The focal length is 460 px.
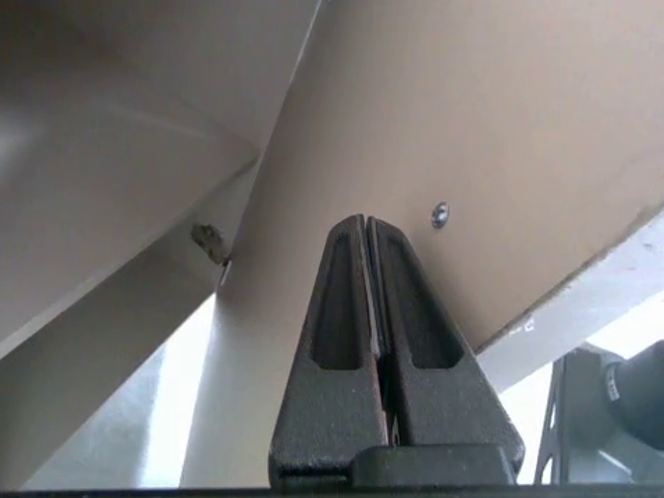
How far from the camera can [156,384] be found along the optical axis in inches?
26.53

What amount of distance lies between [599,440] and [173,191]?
425mm

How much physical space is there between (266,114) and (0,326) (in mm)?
320

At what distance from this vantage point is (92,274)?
1.079 feet

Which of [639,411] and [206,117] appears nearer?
[639,411]

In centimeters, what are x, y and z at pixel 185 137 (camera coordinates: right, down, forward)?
(-15.4, -11.8, 47.9)

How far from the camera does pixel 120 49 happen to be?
511 millimetres

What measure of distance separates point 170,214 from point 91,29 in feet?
0.896

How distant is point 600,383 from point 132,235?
418 millimetres

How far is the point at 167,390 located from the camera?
26.95 inches

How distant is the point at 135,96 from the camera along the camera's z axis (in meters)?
0.487

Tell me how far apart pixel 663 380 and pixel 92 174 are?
19.56 inches

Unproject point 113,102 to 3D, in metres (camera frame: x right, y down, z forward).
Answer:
(-0.224, -0.150, 0.466)

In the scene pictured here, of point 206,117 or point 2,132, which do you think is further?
point 206,117

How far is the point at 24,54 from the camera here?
45.4 centimetres

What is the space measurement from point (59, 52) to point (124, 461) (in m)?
0.525

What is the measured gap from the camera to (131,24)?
490 millimetres

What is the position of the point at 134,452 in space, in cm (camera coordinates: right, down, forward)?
(-28.0, 28.9, 63.7)

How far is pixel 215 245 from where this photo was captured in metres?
0.601

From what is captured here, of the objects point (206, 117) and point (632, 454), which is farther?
point (206, 117)

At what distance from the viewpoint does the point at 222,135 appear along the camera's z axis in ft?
1.673
